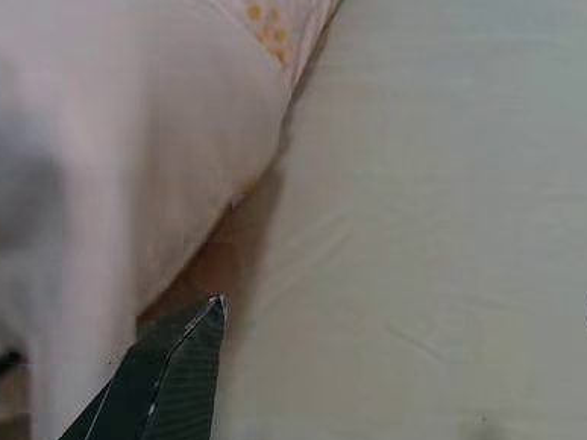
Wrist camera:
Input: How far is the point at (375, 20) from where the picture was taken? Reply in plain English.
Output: It's about 462 mm away.
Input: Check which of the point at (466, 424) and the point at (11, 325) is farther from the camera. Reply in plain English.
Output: The point at (466, 424) is the more distant one.
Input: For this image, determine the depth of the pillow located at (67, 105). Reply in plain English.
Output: Somewhere near 159 mm.
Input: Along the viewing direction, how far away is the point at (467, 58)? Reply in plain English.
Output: I'd say 378 mm.
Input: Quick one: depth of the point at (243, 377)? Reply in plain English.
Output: 250 mm or so.
